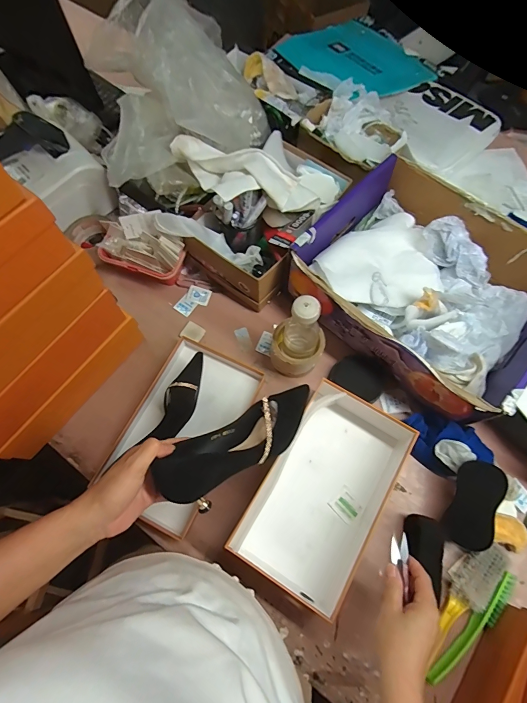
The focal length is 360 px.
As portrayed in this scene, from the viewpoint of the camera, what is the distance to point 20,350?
0.460 m

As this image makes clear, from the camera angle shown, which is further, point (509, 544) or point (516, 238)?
point (516, 238)

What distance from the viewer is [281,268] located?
64.2cm

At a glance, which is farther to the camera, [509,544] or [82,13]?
[82,13]

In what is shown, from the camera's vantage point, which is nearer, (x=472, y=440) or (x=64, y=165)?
(x=472, y=440)

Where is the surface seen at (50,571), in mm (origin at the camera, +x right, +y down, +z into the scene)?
(-207, 214, 348)

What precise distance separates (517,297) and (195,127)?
2.147ft

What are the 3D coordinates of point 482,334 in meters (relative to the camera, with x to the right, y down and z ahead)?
(0.381, -0.030, 0.623)

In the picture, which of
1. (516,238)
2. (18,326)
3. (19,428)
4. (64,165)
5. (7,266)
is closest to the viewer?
(7,266)

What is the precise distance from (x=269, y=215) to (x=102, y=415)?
1.591 ft

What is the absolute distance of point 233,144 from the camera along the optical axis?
2.289ft

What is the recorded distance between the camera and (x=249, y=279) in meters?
0.658

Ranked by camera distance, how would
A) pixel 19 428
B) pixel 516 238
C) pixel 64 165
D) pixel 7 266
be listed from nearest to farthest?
1. pixel 7 266
2. pixel 19 428
3. pixel 516 238
4. pixel 64 165

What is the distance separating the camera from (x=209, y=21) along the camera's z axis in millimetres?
660

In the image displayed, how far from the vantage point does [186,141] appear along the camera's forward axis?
636 millimetres

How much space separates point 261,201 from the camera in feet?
2.142

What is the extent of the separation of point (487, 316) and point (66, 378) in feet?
2.316

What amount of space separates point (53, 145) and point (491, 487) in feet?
3.135

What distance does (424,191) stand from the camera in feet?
2.325

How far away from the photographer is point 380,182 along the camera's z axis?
0.685 metres

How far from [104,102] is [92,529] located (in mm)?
922

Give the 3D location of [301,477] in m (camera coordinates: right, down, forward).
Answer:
(0.064, 0.210, 0.601)

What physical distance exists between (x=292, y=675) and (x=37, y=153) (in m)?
0.926
